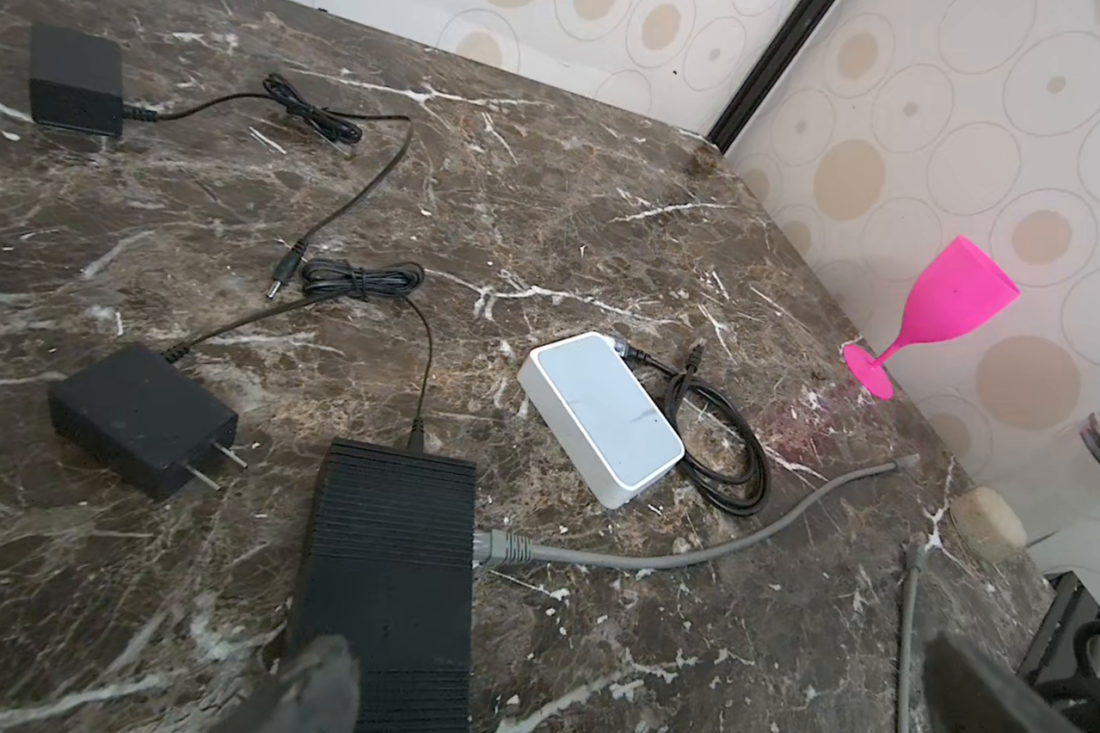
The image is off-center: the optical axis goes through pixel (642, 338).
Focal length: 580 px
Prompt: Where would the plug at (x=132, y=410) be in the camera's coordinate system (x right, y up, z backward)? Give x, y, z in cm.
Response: (-19.3, -2.4, -22.1)

